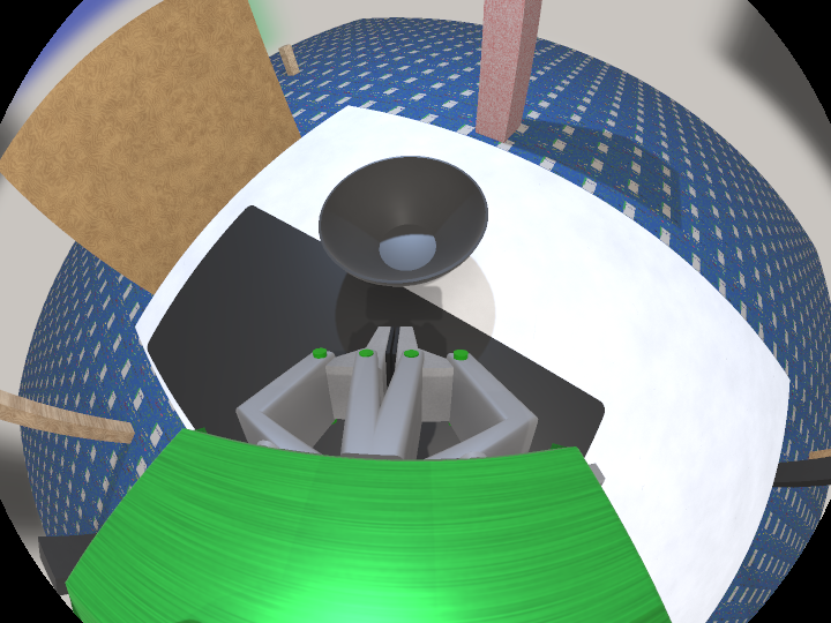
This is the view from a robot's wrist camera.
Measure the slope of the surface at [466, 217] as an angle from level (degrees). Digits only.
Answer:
55
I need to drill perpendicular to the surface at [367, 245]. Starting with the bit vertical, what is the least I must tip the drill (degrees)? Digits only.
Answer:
45
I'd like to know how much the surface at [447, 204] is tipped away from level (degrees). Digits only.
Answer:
51
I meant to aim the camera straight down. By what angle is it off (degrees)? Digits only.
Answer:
22
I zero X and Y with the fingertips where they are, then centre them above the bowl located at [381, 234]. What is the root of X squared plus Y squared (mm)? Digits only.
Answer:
128
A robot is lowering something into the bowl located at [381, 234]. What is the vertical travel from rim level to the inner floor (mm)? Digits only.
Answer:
56
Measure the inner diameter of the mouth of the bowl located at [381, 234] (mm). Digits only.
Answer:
134
